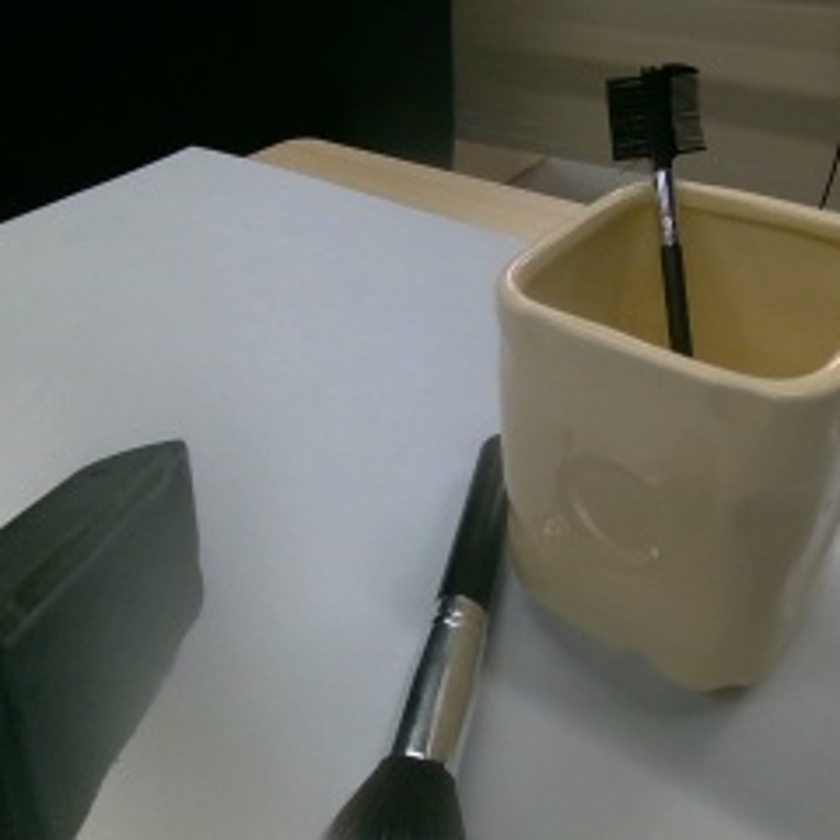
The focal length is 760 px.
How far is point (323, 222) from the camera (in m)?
0.463
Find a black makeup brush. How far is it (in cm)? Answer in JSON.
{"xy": [649, 96], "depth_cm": 20.1}
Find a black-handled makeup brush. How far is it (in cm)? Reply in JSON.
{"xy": [404, 806], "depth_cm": 16.7}
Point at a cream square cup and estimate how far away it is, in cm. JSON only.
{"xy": [687, 460], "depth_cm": 15.6}
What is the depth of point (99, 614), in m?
0.069
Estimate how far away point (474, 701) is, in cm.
20.4
